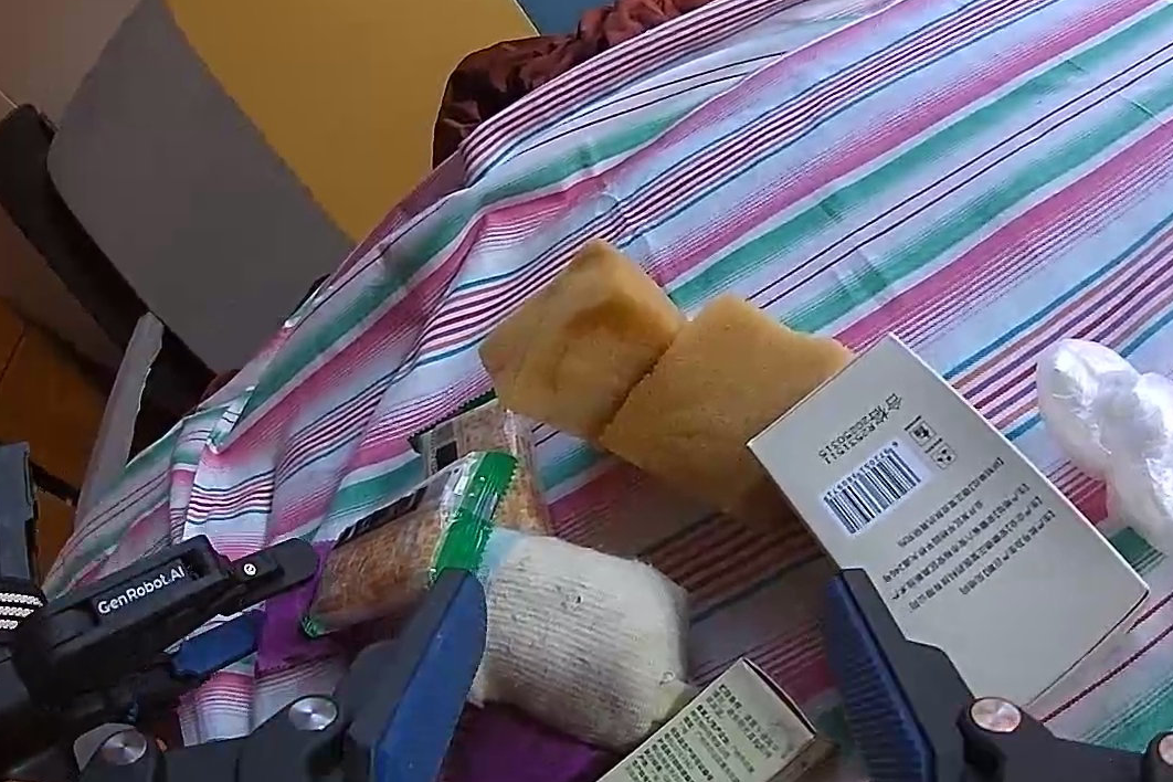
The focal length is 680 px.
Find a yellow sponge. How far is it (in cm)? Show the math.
Location: (577, 347)
Edge pixels: (521, 414), (637, 266)
Apparent size = sqrt((637 - 521)^2 + (414 - 266)^2) = 188 px
Physical size ≈ 6.0 cm
Distance from the camera = focal length * physical size / apparent size = 680 * 6.0 / 188 = 21.7 cm
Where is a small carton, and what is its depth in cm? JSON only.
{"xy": [736, 746], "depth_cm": 15.2}
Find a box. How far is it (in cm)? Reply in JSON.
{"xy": [982, 561], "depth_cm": 13.0}
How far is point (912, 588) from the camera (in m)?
0.135
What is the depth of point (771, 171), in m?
0.300
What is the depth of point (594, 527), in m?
0.246
